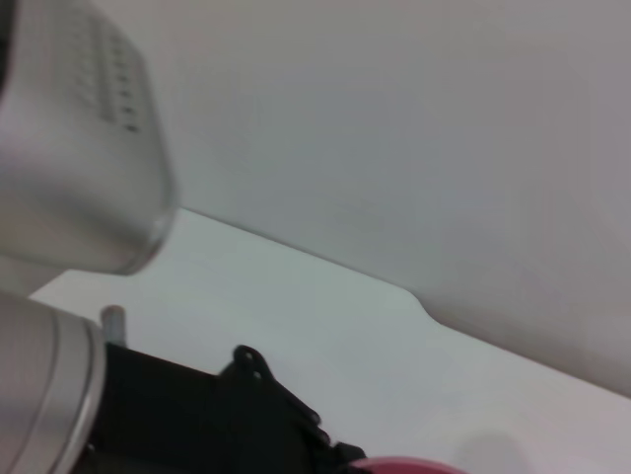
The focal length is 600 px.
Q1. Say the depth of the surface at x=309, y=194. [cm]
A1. Around 57.1 cm

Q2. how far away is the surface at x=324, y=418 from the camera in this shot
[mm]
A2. Around 475 mm

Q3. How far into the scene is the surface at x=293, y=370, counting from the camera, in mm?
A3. Around 520 mm

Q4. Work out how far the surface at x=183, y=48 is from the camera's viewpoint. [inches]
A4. Around 21.9 in

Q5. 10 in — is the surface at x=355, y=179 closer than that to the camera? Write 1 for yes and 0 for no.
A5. 0

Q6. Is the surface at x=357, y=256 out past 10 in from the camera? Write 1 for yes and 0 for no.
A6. 1

